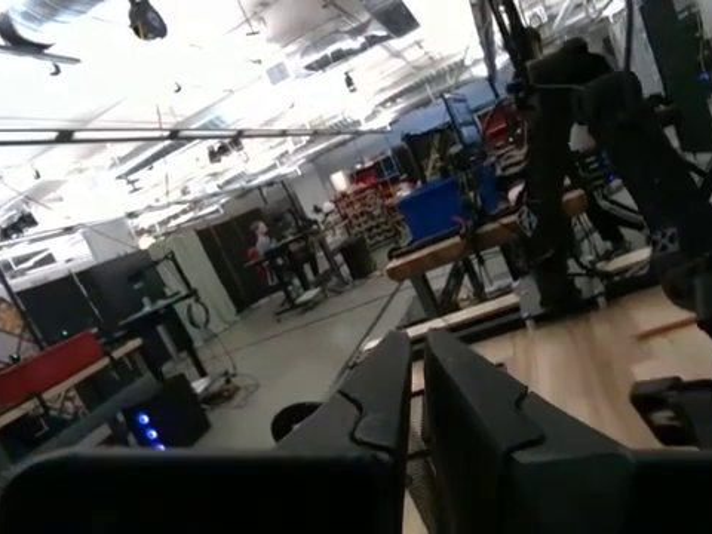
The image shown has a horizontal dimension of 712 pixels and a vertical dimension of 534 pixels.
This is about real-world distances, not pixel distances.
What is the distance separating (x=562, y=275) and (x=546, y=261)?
33 mm

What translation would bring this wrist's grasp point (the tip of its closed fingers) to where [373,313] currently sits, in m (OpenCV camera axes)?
(0.144, 0.407, 4.290)

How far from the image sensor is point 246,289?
560.9 centimetres

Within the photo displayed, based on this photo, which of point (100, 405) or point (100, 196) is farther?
point (100, 196)

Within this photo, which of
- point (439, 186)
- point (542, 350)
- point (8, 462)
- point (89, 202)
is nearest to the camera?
point (542, 350)

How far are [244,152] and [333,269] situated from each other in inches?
66.80

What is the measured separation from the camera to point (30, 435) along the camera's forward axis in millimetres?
3044

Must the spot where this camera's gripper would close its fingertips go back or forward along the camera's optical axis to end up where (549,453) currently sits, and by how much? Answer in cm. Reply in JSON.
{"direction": "back", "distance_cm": 5.4}

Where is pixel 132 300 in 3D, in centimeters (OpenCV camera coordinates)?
(-188.3, 28.2, 414.6)

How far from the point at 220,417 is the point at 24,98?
2731 millimetres

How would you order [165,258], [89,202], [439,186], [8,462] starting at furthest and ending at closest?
[89,202]
[165,258]
[8,462]
[439,186]

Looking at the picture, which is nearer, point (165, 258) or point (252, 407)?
point (252, 407)

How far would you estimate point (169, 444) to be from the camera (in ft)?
11.004

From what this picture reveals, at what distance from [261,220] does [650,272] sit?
5309 millimetres

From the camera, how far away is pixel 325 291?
5897 mm

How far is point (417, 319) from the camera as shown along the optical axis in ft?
7.117

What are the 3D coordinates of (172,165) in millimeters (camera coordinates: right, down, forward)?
(-2049, -1140, 5496)

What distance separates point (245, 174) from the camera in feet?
18.597

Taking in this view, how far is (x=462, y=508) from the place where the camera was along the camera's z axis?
3.03 inches

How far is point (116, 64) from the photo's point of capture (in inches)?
150.76

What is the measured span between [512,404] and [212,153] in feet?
19.403

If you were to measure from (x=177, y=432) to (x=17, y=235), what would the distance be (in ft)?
9.164

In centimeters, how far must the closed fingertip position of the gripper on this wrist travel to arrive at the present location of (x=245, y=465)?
7.8

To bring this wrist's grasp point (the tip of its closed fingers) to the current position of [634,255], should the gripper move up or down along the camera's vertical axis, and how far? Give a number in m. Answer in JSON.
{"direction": "up", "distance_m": 0.037}

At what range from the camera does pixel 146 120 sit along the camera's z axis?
4682 millimetres

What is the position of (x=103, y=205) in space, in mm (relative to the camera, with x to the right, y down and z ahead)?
(-2631, -642, 5127)

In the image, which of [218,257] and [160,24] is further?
[218,257]
